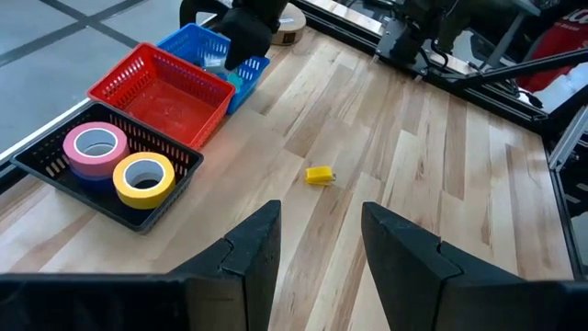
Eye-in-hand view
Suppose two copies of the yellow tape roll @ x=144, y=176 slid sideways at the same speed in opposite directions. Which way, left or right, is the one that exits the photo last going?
right

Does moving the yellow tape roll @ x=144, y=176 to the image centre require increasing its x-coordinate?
yes

